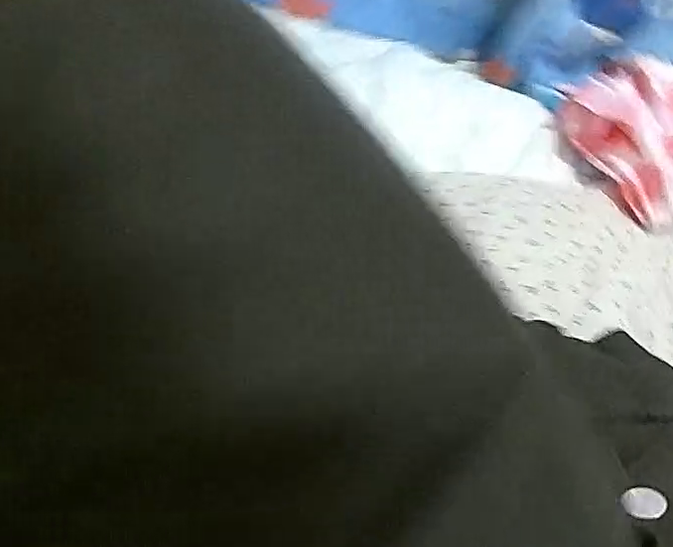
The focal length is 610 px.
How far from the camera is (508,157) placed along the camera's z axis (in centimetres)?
82.2

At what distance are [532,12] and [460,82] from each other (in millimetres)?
241

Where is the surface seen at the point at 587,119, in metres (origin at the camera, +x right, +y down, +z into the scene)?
(0.388, -0.238, 0.875)

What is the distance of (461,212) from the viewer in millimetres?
634

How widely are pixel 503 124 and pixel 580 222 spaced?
238mm

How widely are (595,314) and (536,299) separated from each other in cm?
6.1

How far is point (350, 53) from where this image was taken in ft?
2.887

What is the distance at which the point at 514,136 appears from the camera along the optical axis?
0.866m

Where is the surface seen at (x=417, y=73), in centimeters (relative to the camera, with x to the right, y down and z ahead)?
(11.9, -30.0, 88.2)

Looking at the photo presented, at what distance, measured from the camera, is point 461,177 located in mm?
711

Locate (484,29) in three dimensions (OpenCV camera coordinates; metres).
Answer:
(0.285, -0.477, 1.105)

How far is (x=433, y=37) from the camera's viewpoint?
108.8 cm

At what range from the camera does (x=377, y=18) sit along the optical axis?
1041 mm

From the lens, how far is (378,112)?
78.3 cm

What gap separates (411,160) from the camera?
73.6cm

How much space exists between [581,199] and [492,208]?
0.632ft

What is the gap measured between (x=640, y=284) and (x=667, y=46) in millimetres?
839
